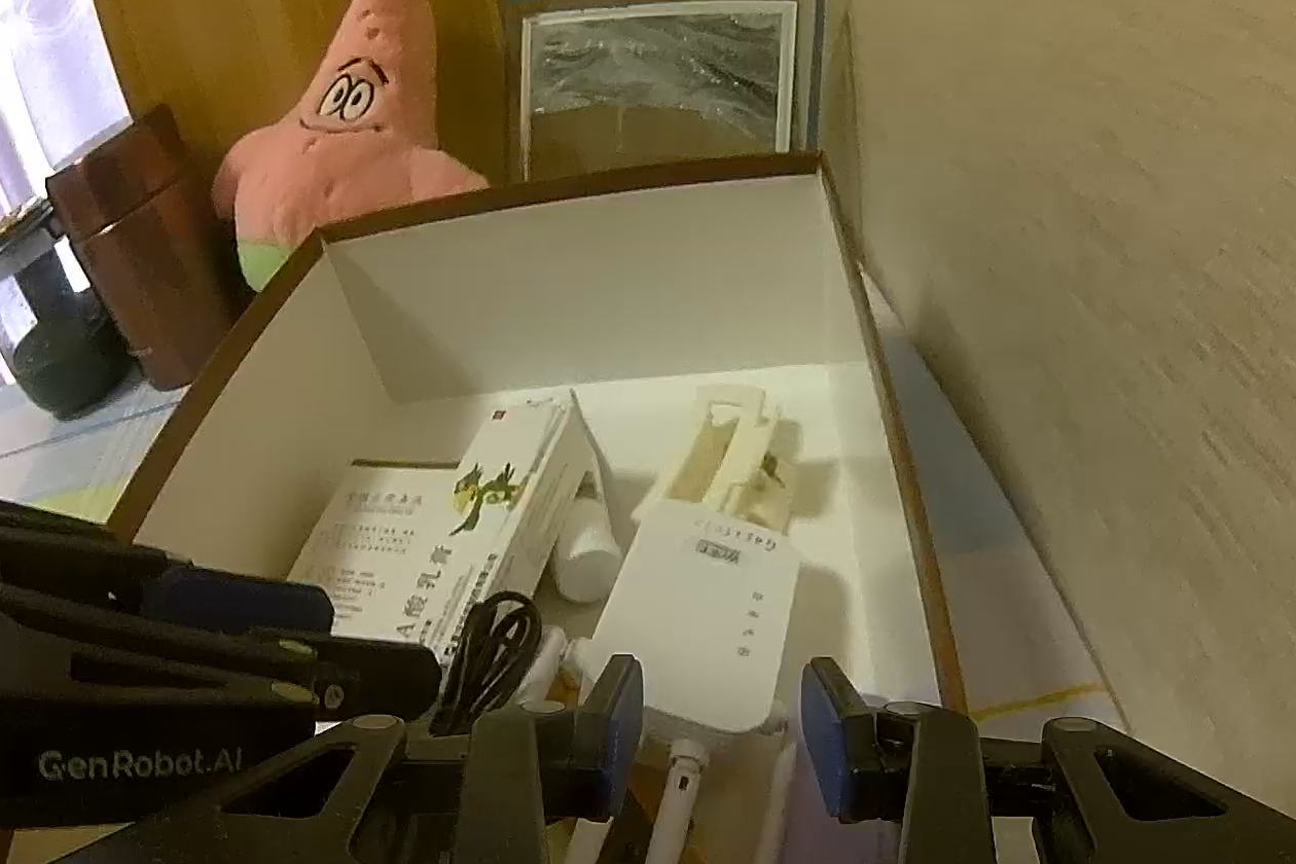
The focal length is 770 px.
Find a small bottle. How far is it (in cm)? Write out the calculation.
Location: (585, 556)
Edges: (573, 602), (603, 503)
Size in the image = sqrt((603 - 573)^2 + (602 - 503)^2) = 103 px
Actual size: about 4.2 cm
Distance from the camera = focal length * actual size / size in the image = 770 * 4.2 / 103 = 31.4 cm
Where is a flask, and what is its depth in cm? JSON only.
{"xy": [143, 243], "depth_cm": 39.6}
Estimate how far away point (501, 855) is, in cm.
6.3
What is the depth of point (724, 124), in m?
0.426
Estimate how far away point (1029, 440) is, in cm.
30.1
